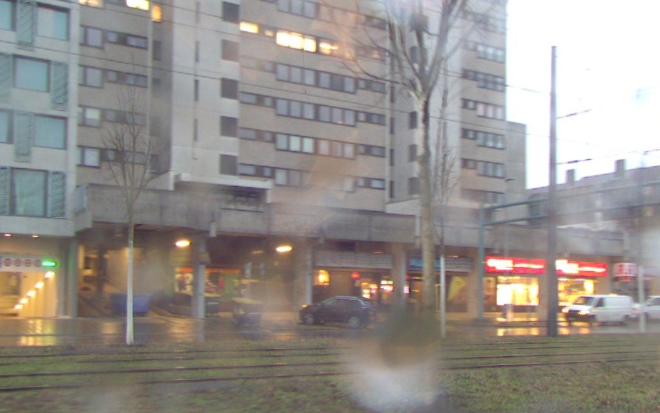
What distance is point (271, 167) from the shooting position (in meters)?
55.5

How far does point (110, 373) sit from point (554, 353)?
358 inches

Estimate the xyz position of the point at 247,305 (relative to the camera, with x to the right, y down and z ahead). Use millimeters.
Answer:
(-4177, 4766, 33708)

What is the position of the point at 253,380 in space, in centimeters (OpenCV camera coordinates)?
(-100, 219, 875)

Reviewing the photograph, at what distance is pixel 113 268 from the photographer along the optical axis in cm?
5563

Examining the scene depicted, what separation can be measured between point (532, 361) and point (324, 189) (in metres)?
45.9

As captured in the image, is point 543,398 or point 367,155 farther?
point 367,155

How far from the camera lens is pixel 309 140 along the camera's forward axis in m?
57.7

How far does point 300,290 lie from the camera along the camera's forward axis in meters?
43.1

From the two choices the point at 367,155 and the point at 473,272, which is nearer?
the point at 473,272

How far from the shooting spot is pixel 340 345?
49.5 ft

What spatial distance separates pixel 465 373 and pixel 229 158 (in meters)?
42.0

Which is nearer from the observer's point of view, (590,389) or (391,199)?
(590,389)

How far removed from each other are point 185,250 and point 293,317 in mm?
12477

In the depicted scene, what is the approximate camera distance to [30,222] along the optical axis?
112 feet

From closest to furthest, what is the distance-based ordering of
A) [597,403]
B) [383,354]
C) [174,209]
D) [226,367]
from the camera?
[597,403], [226,367], [383,354], [174,209]

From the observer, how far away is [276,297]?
157 feet

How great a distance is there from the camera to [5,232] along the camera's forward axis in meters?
35.6

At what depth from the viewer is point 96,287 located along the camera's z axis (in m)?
46.8

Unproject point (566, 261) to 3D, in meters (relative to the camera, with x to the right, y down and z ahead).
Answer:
(18.90, 4.35, 55.98)

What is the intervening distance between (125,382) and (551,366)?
720 centimetres

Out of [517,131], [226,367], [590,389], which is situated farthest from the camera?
[517,131]

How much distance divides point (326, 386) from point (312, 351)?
4.49 meters
